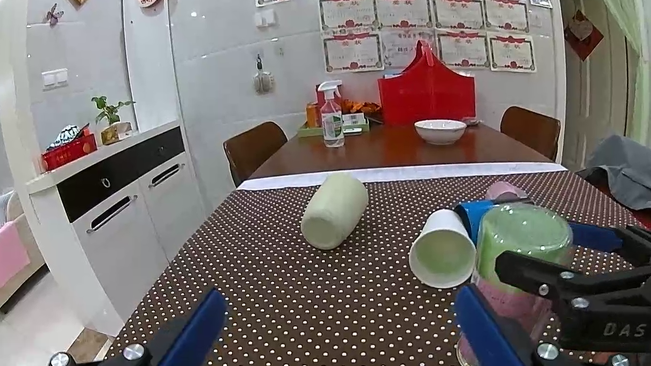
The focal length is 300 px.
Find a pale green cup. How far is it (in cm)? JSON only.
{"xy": [336, 212], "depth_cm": 39.2}
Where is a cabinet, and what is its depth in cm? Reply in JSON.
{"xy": [121, 196], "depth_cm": 102.4}
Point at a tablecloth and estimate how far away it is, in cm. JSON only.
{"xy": [312, 343], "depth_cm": 26.5}
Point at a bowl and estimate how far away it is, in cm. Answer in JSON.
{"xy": [441, 130], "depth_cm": 84.3}
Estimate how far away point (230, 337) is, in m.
0.275
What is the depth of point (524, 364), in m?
0.062
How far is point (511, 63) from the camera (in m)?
1.225
